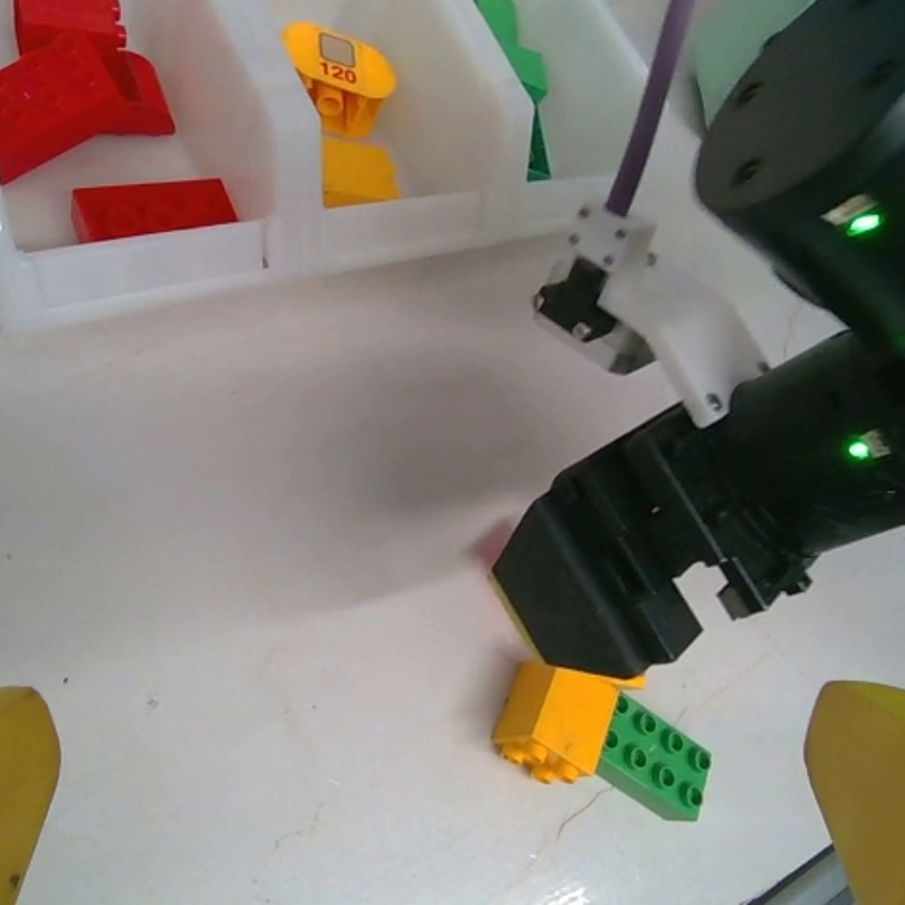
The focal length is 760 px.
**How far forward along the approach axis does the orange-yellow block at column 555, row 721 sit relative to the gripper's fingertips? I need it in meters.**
about 0.15 meters

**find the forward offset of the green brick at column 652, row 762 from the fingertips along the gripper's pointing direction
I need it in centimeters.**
about 16 centimeters

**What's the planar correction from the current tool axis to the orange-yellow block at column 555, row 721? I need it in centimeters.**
right by 5 centimeters; down by 16 centimeters

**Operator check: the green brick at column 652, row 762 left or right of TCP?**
right

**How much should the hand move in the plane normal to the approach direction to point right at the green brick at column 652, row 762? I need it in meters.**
right by 0.10 meters; down by 0.19 meters

